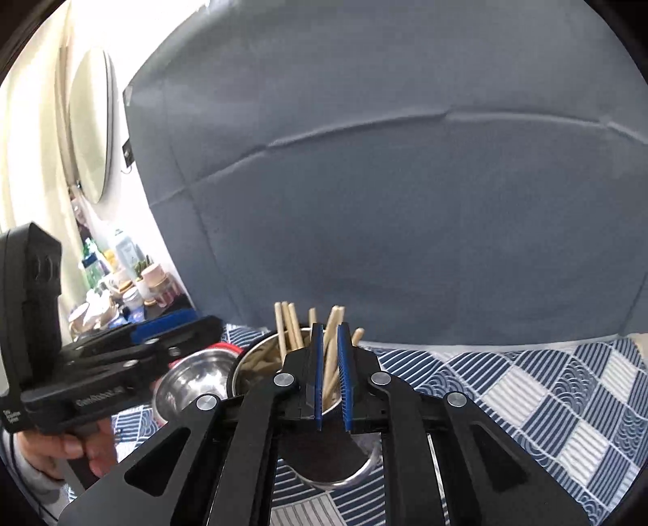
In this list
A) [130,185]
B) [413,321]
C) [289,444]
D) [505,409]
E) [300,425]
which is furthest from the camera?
[130,185]

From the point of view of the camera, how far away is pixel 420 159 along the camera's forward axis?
219 mm

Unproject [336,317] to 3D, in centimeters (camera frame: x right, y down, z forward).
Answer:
(1.1, 3.6, 18.9)

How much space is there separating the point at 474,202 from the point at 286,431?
25.5 cm

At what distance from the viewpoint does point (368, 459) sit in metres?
0.20

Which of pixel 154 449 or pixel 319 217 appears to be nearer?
pixel 154 449

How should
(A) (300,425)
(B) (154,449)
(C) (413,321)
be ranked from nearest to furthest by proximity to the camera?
(B) (154,449), (A) (300,425), (C) (413,321)

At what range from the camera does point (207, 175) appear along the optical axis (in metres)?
0.34

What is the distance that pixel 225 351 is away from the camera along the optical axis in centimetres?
36.0

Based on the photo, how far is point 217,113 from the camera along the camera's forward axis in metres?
0.28

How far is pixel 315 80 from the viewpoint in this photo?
0.21m

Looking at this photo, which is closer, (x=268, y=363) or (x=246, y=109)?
(x=268, y=363)

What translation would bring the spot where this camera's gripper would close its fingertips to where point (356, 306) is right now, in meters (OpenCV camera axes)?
(0.048, 0.015, 0.223)

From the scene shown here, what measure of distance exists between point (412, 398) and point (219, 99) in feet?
1.24

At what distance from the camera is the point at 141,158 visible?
0.39 metres

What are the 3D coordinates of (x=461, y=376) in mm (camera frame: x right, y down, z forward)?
(188, 144, 279)

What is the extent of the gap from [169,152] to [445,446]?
0.50 meters

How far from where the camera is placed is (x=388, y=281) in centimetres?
31.0

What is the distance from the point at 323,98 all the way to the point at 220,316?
485 millimetres

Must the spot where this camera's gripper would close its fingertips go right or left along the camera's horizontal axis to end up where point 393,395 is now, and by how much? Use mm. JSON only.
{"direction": "right", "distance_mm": 21}

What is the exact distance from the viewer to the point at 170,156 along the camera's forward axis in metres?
0.35

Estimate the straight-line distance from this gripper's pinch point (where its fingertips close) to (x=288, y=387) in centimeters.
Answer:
5.6

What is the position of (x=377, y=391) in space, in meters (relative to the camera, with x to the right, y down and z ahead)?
(0.018, 0.040, 0.073)

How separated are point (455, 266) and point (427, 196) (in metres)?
0.09

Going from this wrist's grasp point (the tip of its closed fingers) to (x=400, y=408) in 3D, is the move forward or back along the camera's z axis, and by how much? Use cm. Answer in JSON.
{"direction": "back", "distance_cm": 6.6}

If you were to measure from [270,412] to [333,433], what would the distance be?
108mm

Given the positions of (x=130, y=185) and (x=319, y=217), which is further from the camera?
(x=130, y=185)
